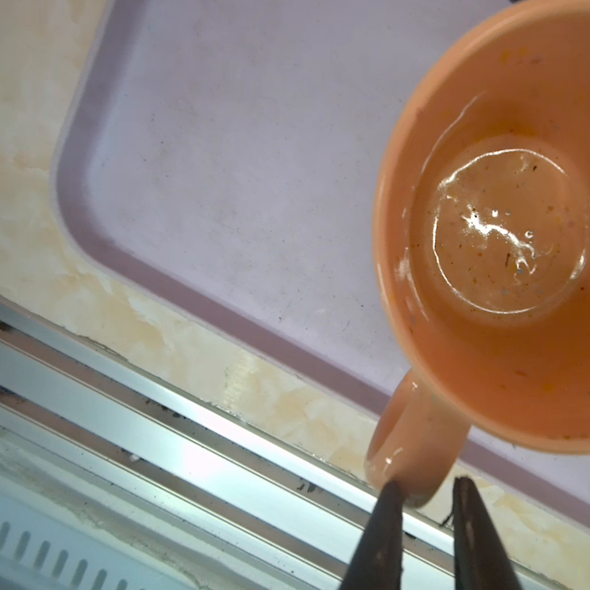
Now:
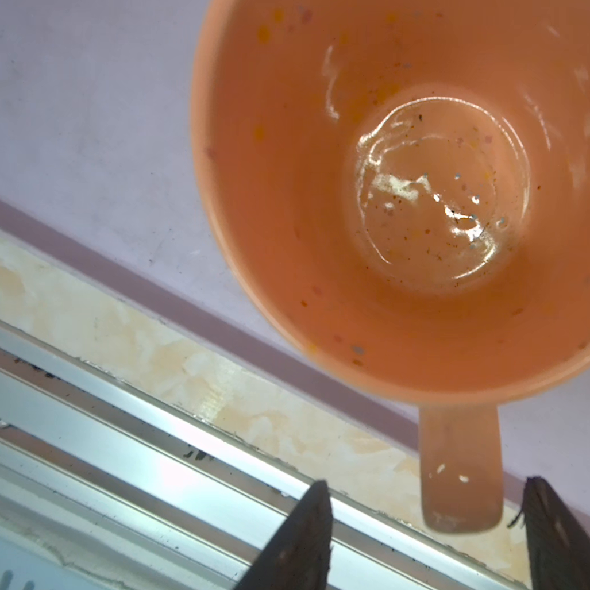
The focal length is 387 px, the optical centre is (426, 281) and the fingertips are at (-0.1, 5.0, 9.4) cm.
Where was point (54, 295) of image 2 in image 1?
[189, 347]
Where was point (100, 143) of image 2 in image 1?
[237, 214]
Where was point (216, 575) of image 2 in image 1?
out of view
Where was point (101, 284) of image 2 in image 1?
[234, 338]
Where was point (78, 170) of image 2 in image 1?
[217, 238]
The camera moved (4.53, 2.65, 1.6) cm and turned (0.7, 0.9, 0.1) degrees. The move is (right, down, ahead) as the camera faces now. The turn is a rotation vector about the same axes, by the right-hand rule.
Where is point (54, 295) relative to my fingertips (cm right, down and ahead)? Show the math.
In image 1: (189, 347)
Lens distortion: small
Corrected for the turn = (189, 347) rotated by (-0.7, -0.9, -0.1) degrees = (180, 353)
Disparity in x = 180 - 54 = 126 px
Pixels from centre = 180 - 426 = -246 px
Depth = (focal length * move right - pixels from centre * move ahead) / disparity = (387 * 4.53 - (-246) * 1.6) / 126 = (1753.11 - (-393.6)) / 126 = 2146.71 / 126 = 17.0 cm
Right of the camera = (x - centre x) * depth / focal length = (54 - 426) * 17.0 / 387 = -16.3 cm
Down from the camera = (y - centre y) * depth / focal length = (295 - 281) * 17.0 / 387 = 0.6 cm
Offset = (right, down, depth) - fingertips = (-16.3, 0.6, 17.0) - (-0.1, 5.0, 9.4) = (-16.2, -4.4, 7.6) cm
Between the fingers? no
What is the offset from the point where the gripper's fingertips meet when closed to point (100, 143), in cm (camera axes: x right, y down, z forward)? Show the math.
In image 1: (237, 214)
Lens distortion: small
Corrected for the turn = (237, 214) rotated by (-0.7, -0.9, -0.1) degrees = (230, 219)
Disparity in x = 230 - 100 = 130 px
Pixels from centre = 230 - 426 = -196 px
Depth = (focal length * move right - pixels from centre * move ahead) / disparity = (387 * 4.53 - (-196) * 1.6) / 130 = (1753.11 - (-313.6)) / 130 = 2066.71 / 130 = 15.9 cm
Right of the camera ≈ -13.5 cm
Down from the camera ≈ -5.3 cm
Offset = (right, down, depth) - fingertips = (-13.5, -5.3, 15.9) - (-0.1, 5.0, 9.4) = (-13.4, -10.3, 6.5) cm
Between the fingers? no
